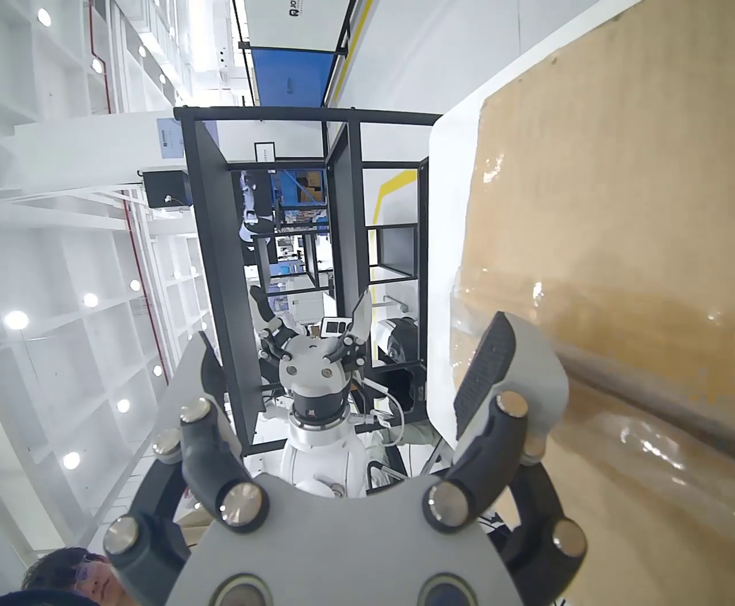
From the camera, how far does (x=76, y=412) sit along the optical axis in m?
2.978

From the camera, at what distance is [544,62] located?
3.94 inches

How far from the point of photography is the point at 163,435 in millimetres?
77

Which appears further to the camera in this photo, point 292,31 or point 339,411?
point 292,31

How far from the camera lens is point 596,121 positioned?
8.6cm

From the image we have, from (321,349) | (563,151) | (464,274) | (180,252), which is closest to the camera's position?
(563,151)

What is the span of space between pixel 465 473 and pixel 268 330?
0.252m

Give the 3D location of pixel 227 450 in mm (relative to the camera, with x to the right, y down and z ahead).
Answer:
(-36, 39, 73)

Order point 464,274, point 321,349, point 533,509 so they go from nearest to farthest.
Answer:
point 533,509 → point 464,274 → point 321,349

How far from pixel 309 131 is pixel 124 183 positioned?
82.96 inches

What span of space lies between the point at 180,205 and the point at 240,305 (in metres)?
3.275

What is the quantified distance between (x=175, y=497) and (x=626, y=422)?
0.139 meters

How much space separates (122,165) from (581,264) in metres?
4.052

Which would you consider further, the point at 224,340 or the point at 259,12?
the point at 259,12

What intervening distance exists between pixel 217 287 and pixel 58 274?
3962 millimetres

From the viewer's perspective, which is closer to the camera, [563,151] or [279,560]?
[279,560]

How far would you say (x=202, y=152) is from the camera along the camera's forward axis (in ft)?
1.773

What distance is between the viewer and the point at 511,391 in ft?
0.245

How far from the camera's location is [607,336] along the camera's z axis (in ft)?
0.297

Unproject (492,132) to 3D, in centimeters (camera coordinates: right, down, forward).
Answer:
(6.5, -8.6, 13.3)

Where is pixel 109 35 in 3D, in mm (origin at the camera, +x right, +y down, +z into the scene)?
(-3201, -3427, 2974)

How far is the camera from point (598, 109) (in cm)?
8.5

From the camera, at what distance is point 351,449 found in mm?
322
